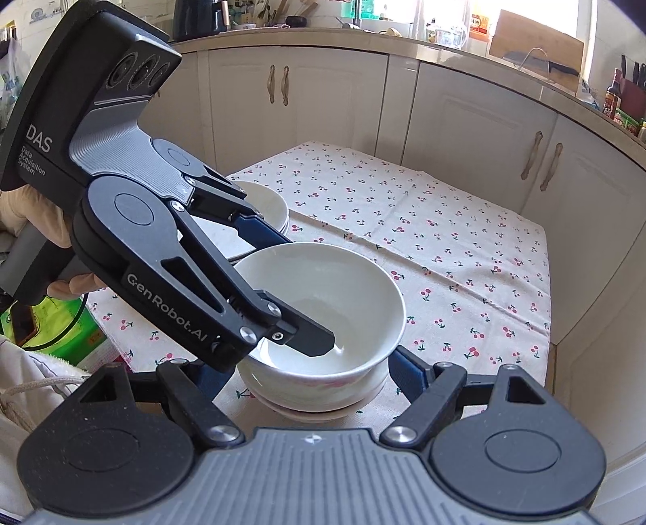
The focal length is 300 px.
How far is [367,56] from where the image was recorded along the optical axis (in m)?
0.661

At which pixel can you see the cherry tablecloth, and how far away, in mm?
(443, 242), 404 mm

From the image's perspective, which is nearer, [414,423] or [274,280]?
[414,423]

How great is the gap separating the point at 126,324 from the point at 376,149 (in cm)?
81.0

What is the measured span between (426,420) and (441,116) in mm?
820

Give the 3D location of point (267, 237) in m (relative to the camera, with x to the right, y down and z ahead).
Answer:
(-0.030, -0.025, 0.190)

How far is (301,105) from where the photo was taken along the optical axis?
34.41 inches

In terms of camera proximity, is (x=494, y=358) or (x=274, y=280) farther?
(x=494, y=358)

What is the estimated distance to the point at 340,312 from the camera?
190 millimetres

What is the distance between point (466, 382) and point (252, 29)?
43.01 inches

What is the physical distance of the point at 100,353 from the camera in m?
0.525

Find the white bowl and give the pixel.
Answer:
(323, 307)

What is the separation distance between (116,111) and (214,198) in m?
0.082

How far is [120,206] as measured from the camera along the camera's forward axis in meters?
0.084

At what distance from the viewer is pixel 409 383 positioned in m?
0.112

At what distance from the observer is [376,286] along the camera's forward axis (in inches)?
6.92

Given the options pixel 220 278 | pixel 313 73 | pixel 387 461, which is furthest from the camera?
pixel 313 73

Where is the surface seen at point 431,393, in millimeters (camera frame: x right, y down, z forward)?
(33, 33, 76)

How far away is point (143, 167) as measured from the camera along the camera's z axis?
117 mm
